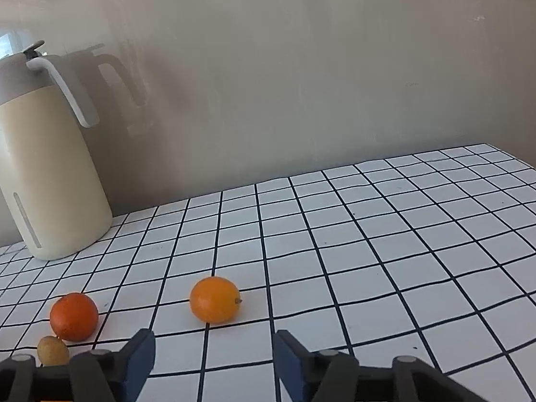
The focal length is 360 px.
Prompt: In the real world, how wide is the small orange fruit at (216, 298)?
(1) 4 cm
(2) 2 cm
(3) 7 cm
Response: 1

